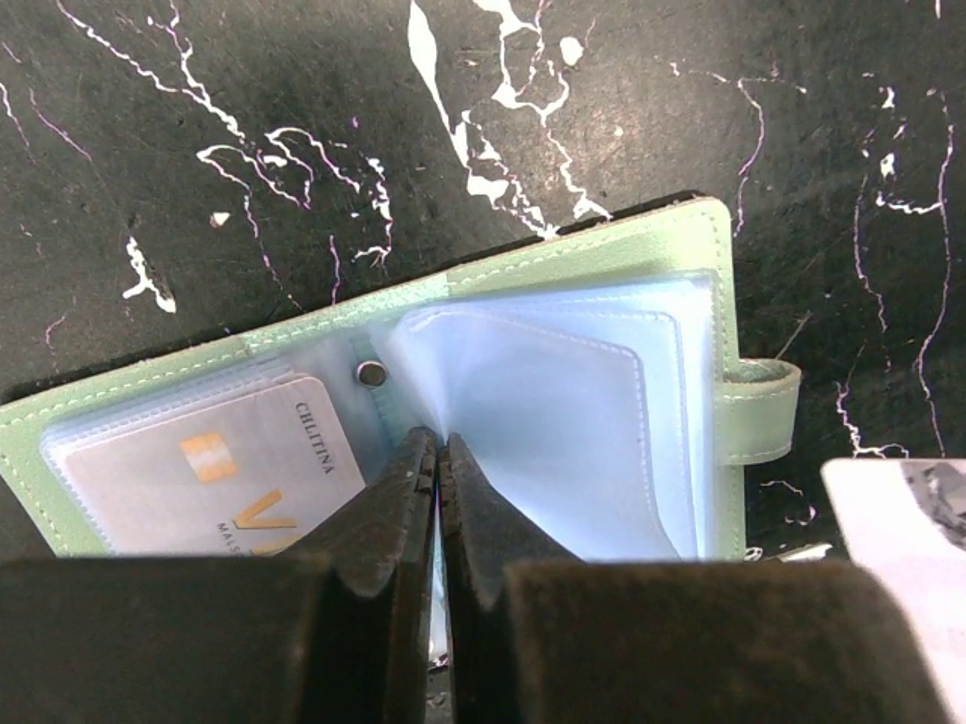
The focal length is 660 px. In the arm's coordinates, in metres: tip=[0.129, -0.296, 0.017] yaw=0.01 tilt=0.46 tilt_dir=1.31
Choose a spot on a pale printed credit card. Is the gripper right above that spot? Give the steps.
Pale printed credit card: pixel (219, 481)
Going straight down, the gripper lands at: (433, 439)
Error right in the image ≈ -0.047 m
Error up in the image ≈ -0.002 m
Image right, in the arm's axes = (cos(yaw), sin(yaw)) = (cos(0.01), sin(0.01)) = (1.000, 0.010)
Image up, in the arm's axes = (-sin(yaw), cos(yaw)) = (-0.010, 1.000)
Move = error right × image right + error up × image up = -0.047 × (1.000, 0.010) + (-0.002) × (-0.010, 1.000) = (-0.047, -0.002) m
New position = tip + move = (0.129, -0.296) + (-0.047, -0.002) = (0.082, -0.298) m
Distance to move = √((-0.047)² + (-0.002)²) = 0.047 m
Lined up (within 0.02 m)? 0.047 ≥ 0.02, so no
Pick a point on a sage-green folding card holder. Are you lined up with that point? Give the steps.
Sage-green folding card holder: pixel (667, 242)
Going straight down, the gripper lands at: (433, 439)
Error right in the image ≈ 0.047 m
Error up in the image ≈ 0.047 m
Image right, in the arm's axes = (cos(yaw), sin(yaw)) = (cos(0.01), sin(0.01)) = (1.000, 0.010)
Image up, in the arm's axes = (-sin(yaw), cos(yaw)) = (-0.010, 1.000)
Move = error right × image right + error up × image up = 0.047 × (1.000, 0.010) + 0.047 × (-0.010, 1.000) = (0.047, 0.047) m
New position = tip + move = (0.129, -0.296) + (0.047, 0.047) = (0.176, -0.249) m
Distance to move = √(0.047² + 0.047²) = 0.066 m
Lined up (within 0.02 m)? 0.066 ≥ 0.02, so no
